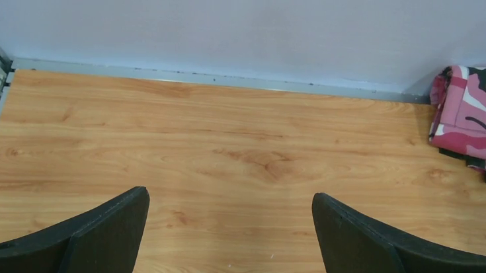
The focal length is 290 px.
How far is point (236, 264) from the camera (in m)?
0.40
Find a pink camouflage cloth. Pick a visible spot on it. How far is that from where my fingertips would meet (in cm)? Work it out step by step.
Where the fingertips would meet: at (229, 197), depth ≈ 14.9 cm
Pink camouflage cloth: at (467, 94), depth ≈ 49.8 cm
Ahead = object depth - fingertip depth = 49.8 - 14.9 = 34.9 cm
Right of the fingertips ≈ 42.0 cm
Down from the fingertips ≈ -13.8 cm
Total distance = √(ahead² + right² + down²) = √(34.9² + 42.0² + (-13.8)²) = 56.3 cm
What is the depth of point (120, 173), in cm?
43.0
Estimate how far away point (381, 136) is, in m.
0.52
